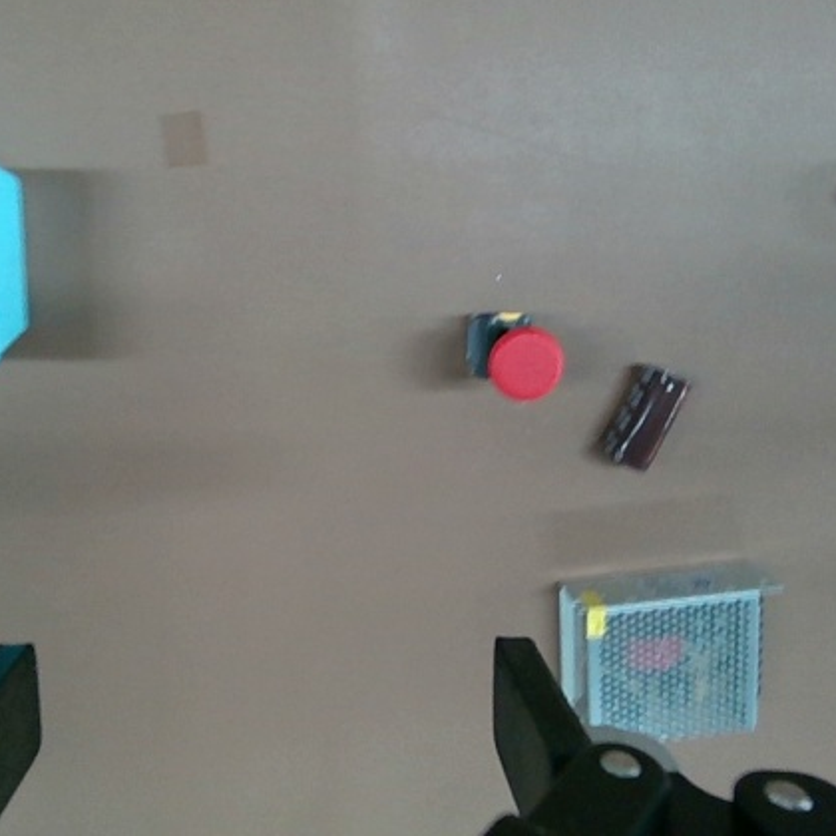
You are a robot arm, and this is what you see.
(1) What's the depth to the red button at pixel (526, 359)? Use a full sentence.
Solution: The distance from the camera to the red button at pixel (526, 359) is 39 cm.
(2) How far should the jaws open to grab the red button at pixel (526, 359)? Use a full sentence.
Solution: The red button at pixel (526, 359) measures 4 cm across.
